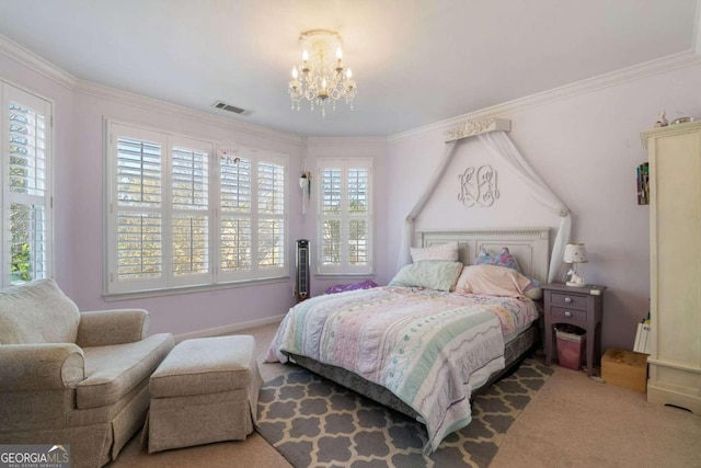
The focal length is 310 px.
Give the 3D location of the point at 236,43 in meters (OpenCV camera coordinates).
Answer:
(-0.90, -1.50, 2.46)

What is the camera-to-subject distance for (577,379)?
2697 mm

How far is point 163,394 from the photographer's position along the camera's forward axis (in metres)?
1.81

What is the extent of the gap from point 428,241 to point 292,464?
326cm

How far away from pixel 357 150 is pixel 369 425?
151 inches

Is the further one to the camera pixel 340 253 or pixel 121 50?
pixel 340 253

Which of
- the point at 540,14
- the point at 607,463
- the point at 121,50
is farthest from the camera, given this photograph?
the point at 121,50

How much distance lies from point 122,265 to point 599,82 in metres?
5.18

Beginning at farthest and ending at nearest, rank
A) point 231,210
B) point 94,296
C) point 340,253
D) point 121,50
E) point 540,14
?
point 340,253 → point 231,210 → point 94,296 → point 121,50 → point 540,14

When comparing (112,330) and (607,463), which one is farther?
(112,330)

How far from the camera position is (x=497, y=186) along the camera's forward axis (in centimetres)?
376

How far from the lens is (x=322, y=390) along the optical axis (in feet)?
8.31

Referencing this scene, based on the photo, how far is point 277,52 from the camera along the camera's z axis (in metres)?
2.58

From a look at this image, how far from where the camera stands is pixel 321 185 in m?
4.85

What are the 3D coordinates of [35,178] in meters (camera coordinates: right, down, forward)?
(-2.70, -0.48, 2.67)

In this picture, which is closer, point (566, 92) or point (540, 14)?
point (540, 14)

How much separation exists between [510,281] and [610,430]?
1415 mm

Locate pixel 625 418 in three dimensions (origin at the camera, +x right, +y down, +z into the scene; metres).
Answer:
(1.89, 1.26, 2.14)

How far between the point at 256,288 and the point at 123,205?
6.12ft

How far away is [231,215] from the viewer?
162 inches

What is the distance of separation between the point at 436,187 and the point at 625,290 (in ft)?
7.62

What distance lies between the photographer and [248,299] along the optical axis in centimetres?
428

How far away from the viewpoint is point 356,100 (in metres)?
3.53
